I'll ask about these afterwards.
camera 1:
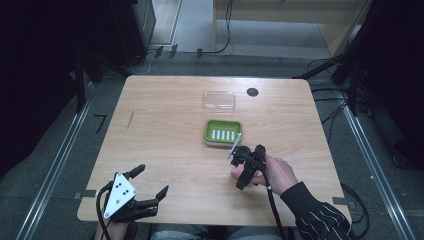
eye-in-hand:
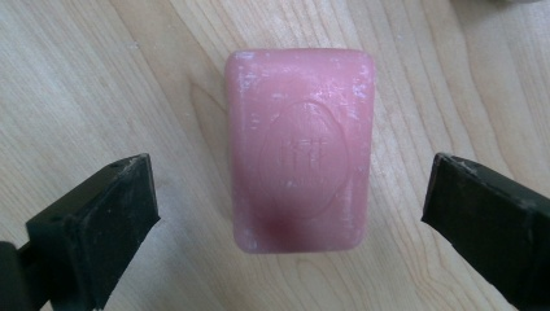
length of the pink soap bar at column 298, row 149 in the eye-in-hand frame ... 72 millimeters
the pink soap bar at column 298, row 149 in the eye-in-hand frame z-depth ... 97 millimeters
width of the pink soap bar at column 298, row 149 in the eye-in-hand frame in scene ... 49 millimeters
